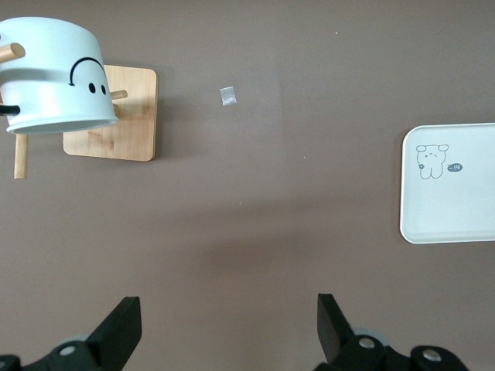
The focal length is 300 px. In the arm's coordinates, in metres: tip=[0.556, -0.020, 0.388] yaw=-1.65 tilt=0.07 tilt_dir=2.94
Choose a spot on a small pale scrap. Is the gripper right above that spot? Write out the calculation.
Small pale scrap: pixel (229, 96)
Going straight down, the gripper lands at: (246, 187)
Error right in the image ≈ -0.027 m
Error up in the image ≈ 0.164 m
Image right, in the arm's axes = (cos(yaw), sin(yaw)) = (cos(-1.65), sin(-1.65)) = (-0.079, -0.997)
Image up, in the arm's axes = (-sin(yaw), cos(yaw)) = (0.997, -0.079)
Move = error right × image right + error up × image up = -0.027 × (-0.079, -0.997) + 0.164 × (0.997, -0.079) = (0.166, 0.014) m
New position = tip + move = (0.556, -0.020) + (0.166, 0.014) = (0.722, -0.006) m
Length of the move = √(0.166² + 0.014²) = 0.167 m
Lined up (within 0.02 m)? 0.167 ≥ 0.02, so no
